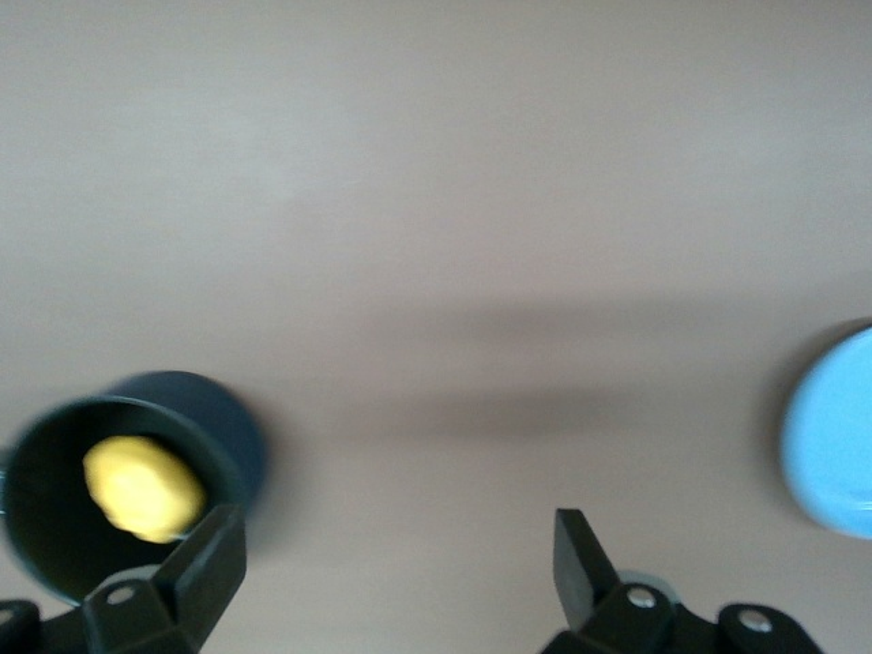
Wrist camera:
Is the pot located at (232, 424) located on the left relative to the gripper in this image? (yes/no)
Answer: Yes.
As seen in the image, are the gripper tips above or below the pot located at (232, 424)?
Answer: In the image, the gripper tips are below the pot located at (232, 424).
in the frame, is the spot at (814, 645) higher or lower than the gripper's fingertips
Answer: In the frame, the spot at (814, 645) appears lower than the gripper's fingertips.
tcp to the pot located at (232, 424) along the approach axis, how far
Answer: 231 millimeters along the approach axis.
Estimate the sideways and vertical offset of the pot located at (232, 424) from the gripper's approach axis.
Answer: It's 143 millimeters left and 39 millimeters down.
